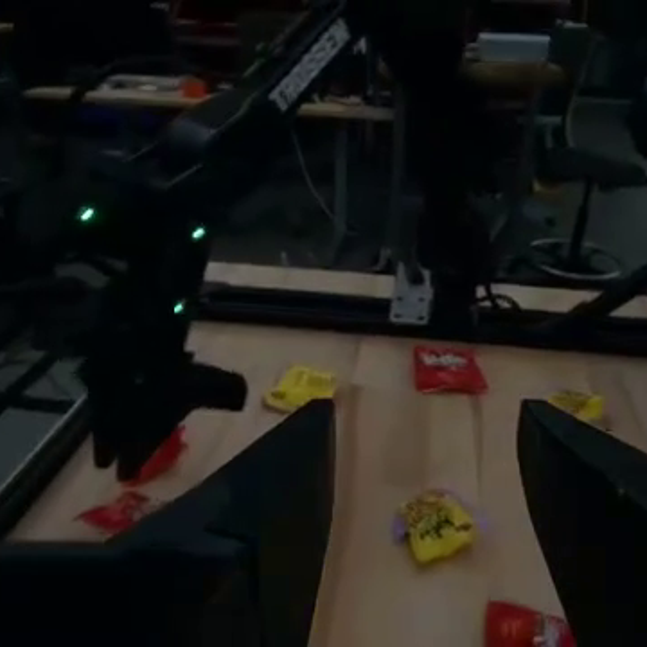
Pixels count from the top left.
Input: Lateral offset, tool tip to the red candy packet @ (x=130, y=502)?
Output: 21.8 centimetres left.
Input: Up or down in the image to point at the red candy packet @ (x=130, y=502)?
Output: Down.
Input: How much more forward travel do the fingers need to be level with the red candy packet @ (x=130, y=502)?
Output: 30.5 centimetres.
